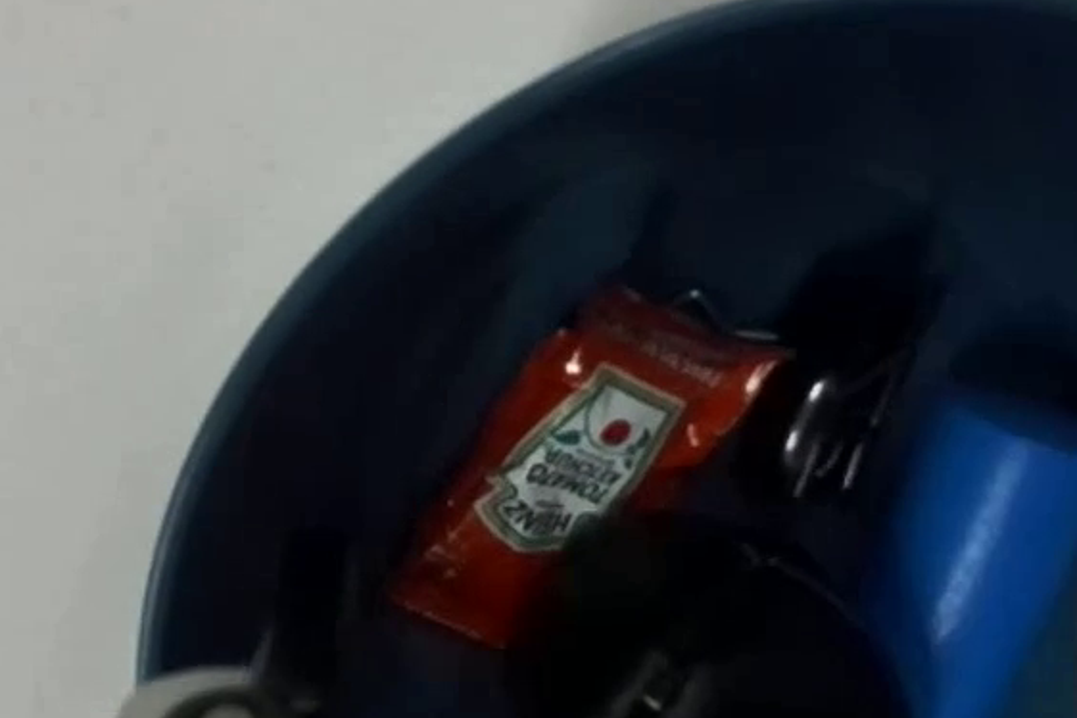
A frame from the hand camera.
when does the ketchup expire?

Can't tell, there's no readable expiry date in the photo.

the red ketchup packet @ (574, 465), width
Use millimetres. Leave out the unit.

25

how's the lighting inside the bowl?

It's quite dark, so much of the inside is lost in shadow.

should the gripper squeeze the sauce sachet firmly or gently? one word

Gently

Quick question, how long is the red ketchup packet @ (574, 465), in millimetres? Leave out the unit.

64

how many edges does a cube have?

12 edges

